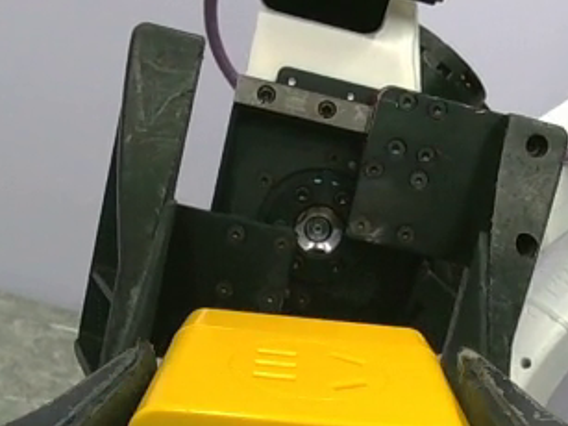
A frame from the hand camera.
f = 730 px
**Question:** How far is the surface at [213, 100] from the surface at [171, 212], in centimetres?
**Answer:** It's about 53.1 centimeters.

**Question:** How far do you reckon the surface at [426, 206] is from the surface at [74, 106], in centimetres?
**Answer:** My estimate is 56.3 centimeters.

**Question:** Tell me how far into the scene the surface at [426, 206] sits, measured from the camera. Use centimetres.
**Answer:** 23.1 centimeters from the camera.

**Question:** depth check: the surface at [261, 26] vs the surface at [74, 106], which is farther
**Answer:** Farther: the surface at [74, 106]

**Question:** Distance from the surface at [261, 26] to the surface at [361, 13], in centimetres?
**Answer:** Roughly 3.4 centimeters in a straight line.

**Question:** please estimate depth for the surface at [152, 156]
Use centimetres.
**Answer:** Close to 20.3 centimeters.

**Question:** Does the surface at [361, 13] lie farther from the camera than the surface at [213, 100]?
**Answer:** no

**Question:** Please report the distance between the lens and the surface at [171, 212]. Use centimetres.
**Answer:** The depth is 19.5 centimeters.

